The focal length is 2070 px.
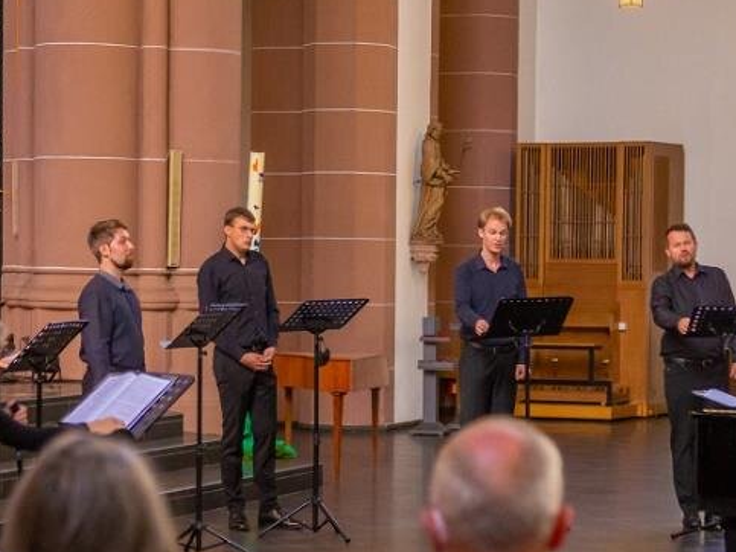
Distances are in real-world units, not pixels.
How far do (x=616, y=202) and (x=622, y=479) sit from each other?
17.0 ft

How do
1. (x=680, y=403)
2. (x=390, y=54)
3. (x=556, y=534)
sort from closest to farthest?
1. (x=556, y=534)
2. (x=680, y=403)
3. (x=390, y=54)

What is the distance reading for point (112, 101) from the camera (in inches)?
541

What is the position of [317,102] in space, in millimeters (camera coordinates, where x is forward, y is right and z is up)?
(16575, -400, 1376)

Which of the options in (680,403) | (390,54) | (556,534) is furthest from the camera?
(390,54)

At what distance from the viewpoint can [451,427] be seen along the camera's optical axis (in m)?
16.8

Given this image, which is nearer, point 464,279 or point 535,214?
point 464,279

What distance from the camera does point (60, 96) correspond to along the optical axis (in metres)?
13.7

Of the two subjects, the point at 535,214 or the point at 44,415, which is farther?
the point at 535,214

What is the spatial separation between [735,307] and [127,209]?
470 centimetres

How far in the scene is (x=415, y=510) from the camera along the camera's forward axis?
11.9 metres

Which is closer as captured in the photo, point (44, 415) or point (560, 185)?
point (44, 415)

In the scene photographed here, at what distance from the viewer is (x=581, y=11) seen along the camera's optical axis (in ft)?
63.5

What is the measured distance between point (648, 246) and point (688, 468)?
7.10 meters

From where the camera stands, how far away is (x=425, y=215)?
17.0 m

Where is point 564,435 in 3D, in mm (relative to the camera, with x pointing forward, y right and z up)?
(16616, 1579, -1279)

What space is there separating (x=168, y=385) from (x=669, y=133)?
1211 cm

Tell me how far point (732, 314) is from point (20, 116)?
5.67 metres

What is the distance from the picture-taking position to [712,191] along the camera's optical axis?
61.8 feet

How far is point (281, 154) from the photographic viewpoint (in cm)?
1706

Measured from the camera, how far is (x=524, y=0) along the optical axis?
19.3 meters

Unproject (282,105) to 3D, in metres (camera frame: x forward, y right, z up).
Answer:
(17.09, -0.70, 1.39)

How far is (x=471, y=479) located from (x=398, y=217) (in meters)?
14.3
